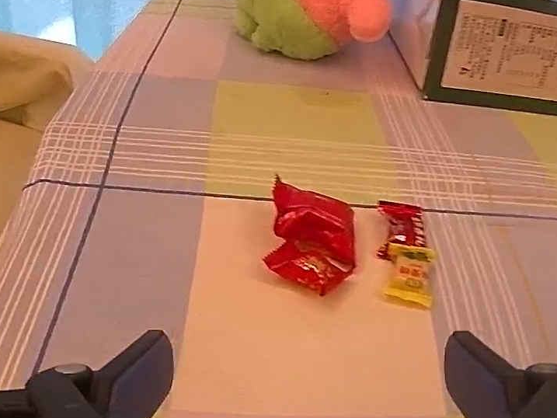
If something struck the red bar on its right as seen in the photo, would the red bar move toward the edge or the middle of the frame?
The middle.
Going to the red bar after the large red packet at pixel [315, 218], would the gripper head left or right?
Right.
If the photo were rotated a quarter turn clockwise, would the yellow candy at pixel [412, 276] end up nearer the bottom or top?
Bottom.
If the yellow candy at pixel [412, 276] drifted to the left in the image, would it gain clearance from the small red packet at pixel [308, 269]?
No.
